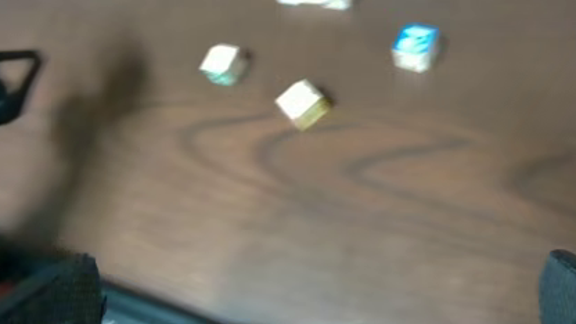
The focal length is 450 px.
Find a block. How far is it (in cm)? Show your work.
Pixel: (303, 103)
Endpoints: (290, 88), (317, 119)
Size in the image = √((317 - 290)² + (119 - 88)²) = 41 px
Real size ≈ 4.1 cm
Distance = focal length · real size / size in the image = 450 · 4.1 / 41 = 45.0 cm
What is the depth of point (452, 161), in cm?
39.5
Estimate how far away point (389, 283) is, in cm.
36.4
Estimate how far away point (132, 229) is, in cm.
46.0
